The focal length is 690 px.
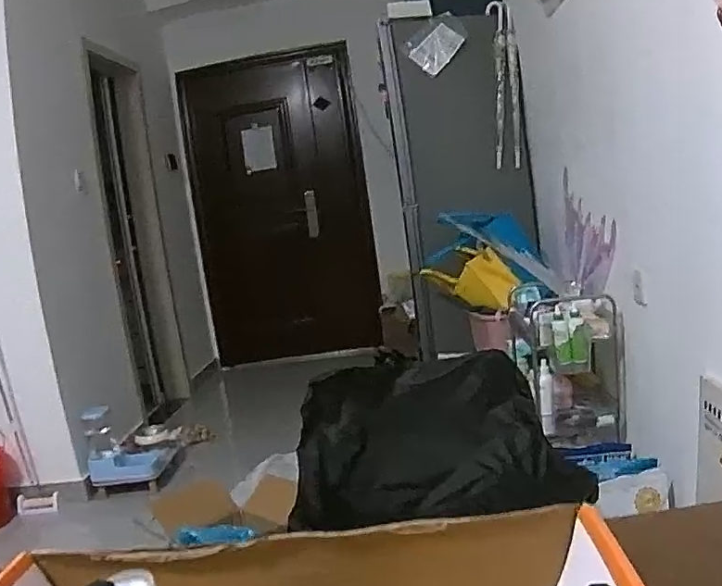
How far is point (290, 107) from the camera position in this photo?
4.565m

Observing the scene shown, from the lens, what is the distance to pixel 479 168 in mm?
2867

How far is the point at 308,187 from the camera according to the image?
4.628 m

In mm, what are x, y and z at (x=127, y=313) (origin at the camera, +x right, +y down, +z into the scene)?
(-1229, 80, 3515)

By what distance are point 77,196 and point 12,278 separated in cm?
63.4

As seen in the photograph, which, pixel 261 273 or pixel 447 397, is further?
pixel 261 273

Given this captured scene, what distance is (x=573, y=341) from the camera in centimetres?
174.0

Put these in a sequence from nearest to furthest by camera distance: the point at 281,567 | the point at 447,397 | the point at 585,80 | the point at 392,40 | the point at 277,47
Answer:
the point at 281,567 < the point at 447,397 < the point at 585,80 < the point at 392,40 < the point at 277,47

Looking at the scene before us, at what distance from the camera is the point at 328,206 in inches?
182.56

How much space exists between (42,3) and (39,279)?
1331mm

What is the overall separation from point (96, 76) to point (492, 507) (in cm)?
324.6

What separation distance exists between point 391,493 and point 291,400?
2394mm

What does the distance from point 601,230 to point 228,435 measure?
204.6 centimetres

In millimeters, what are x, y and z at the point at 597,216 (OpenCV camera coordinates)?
(699, -248, 1978)

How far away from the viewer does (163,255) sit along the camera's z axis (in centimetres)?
400.1

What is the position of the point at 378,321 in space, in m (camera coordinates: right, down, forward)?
(0.119, 0.195, 4.714)

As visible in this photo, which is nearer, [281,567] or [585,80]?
[281,567]

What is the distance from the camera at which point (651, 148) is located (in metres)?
1.479

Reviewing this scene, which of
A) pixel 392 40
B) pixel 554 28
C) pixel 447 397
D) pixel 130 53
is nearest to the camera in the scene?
pixel 447 397

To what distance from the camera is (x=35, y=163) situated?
260.1cm

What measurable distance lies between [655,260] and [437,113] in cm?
151.0

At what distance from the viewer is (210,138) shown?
4604mm
